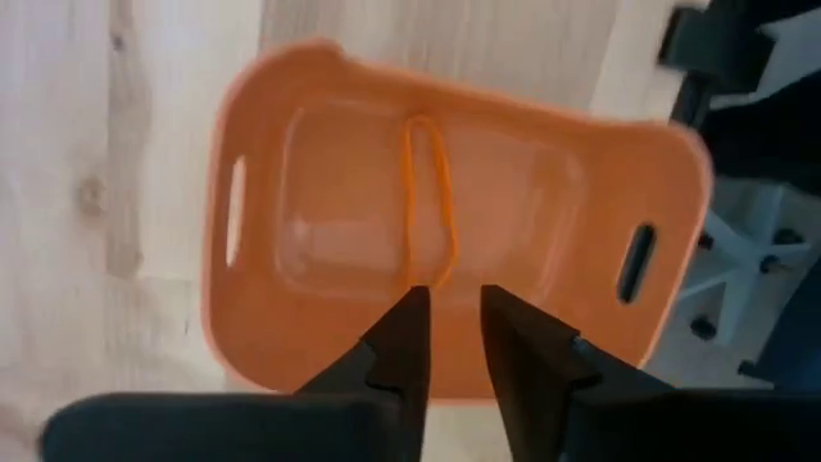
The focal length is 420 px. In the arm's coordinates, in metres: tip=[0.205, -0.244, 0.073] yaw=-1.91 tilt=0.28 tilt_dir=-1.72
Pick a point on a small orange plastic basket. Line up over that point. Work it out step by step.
Small orange plastic basket: pixel (426, 181)
Spot straight below the gripper: (391, 231)
Error right in the picture ≈ 0.016 m
Error up in the picture ≈ 0.021 m
Picture right, in the arm's axes = (cos(yaw), sin(yaw)) = (cos(-1.91), sin(-1.91)) = (-0.333, -0.943)
Picture up, in the arm's axes = (-sin(yaw), cos(yaw)) = (0.943, -0.333)
Move = error right × picture right + error up × picture up = 0.016 × (-0.333, -0.943) + 0.021 × (0.943, -0.333) = (0.014, -0.022) m
Target = tip + move = (0.205, -0.244) + (0.014, -0.022) = (0.219, -0.266) m
Length of the move = √(0.014² + (-0.022)²) = 0.026 m
Lined up already (within 0.02 m)? 0.026 ≥ 0.02, so no
